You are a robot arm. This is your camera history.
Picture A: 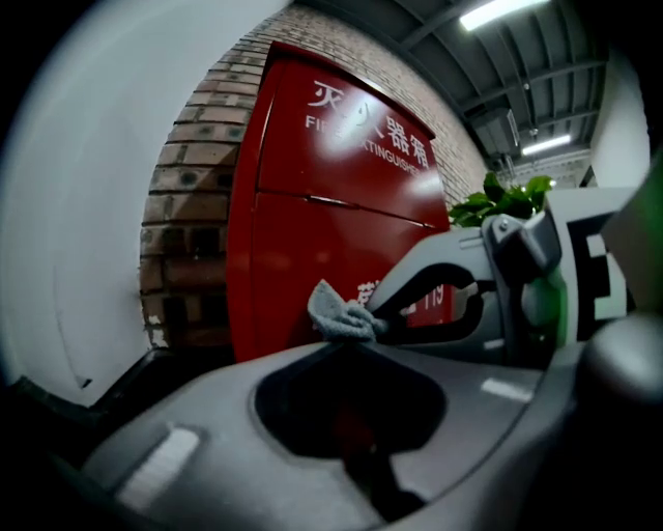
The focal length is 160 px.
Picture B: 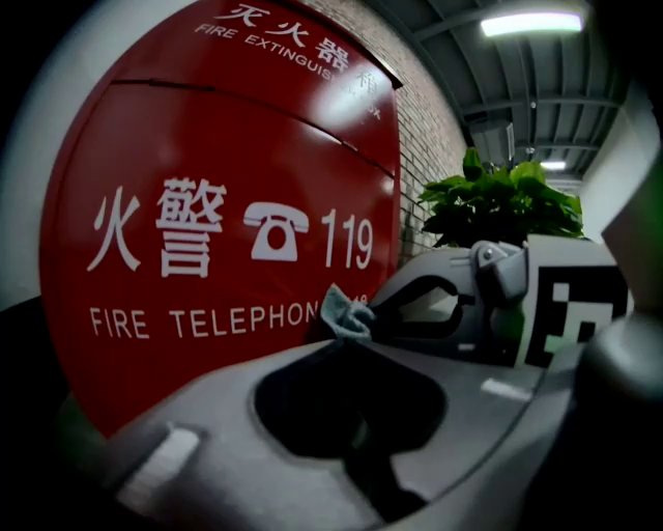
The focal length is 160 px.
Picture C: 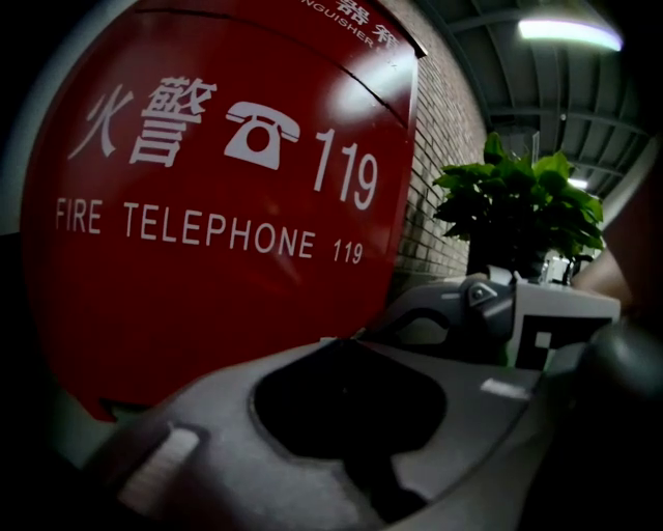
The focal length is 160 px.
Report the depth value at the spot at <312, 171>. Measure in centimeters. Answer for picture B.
11.5 centimeters
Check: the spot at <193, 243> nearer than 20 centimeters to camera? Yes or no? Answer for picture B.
Yes
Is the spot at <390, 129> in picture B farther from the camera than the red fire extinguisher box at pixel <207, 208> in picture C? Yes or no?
Yes
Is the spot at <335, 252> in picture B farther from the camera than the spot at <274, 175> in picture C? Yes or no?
Yes
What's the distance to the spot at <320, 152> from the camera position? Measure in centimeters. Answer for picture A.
12.6 centimeters
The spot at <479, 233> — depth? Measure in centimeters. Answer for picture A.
8.1 centimeters
